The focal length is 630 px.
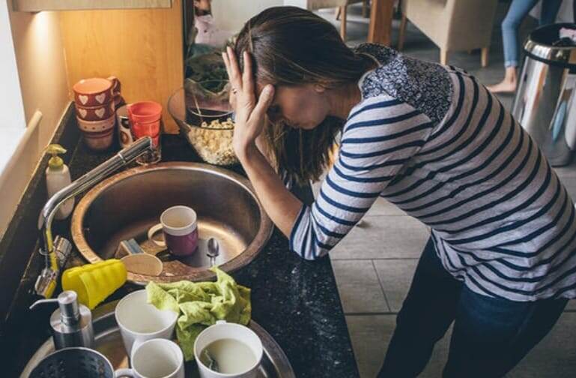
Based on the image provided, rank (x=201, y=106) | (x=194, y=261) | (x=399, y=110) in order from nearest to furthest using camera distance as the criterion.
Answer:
(x=399, y=110) → (x=194, y=261) → (x=201, y=106)

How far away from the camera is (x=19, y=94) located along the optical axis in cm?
122

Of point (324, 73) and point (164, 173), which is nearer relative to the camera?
point (324, 73)

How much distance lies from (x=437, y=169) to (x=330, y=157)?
37 centimetres

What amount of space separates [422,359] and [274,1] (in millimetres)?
1965

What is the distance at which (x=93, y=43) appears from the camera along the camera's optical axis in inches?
62.0

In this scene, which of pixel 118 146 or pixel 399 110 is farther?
pixel 118 146

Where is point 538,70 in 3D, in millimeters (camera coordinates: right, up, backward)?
(1241, 583, -3123)

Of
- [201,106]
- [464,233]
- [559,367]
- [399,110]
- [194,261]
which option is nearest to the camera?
[399,110]

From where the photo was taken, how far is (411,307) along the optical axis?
157 cm

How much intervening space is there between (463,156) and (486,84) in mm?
3283

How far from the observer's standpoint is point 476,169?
1077mm

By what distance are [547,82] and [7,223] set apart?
9.00ft

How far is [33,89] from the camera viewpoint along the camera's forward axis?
1296 millimetres

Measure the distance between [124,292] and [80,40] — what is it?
74 cm

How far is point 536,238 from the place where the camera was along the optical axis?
1.16 m

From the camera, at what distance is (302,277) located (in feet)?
3.87

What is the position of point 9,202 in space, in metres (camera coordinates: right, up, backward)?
(-0.50, -0.03, -1.14)

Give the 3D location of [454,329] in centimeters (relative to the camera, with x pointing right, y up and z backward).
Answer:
(37, -32, -142)

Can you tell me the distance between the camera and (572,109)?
315 centimetres

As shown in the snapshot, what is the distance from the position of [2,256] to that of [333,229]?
0.55 meters

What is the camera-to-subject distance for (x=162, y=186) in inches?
60.7

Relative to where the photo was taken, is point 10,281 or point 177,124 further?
point 177,124
